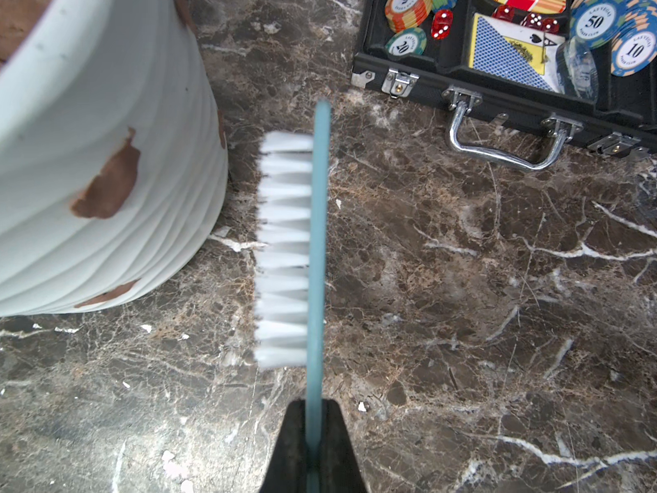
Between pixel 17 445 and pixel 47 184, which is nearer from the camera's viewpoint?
pixel 47 184

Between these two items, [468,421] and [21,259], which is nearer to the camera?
[21,259]

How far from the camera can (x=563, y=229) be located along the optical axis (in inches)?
10.99

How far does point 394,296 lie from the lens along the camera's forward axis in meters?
0.24

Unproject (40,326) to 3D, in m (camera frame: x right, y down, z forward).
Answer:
(-0.219, 0.057, 0.192)

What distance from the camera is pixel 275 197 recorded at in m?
0.08

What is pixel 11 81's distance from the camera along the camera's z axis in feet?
0.20

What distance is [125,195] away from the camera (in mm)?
106

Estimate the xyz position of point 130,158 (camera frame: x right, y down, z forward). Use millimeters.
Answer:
(-75, -31, 99)

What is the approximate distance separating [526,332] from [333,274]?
0.18 m

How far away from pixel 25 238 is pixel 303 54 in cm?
27.1

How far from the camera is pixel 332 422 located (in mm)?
79

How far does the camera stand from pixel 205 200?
0.18 metres

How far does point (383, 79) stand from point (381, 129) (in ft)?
0.13

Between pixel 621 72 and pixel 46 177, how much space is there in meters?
0.44

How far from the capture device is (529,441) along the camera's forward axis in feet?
0.77

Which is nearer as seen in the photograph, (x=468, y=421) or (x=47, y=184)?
(x=47, y=184)

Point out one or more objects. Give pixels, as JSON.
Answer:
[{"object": "teal brush", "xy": [295, 243]}]
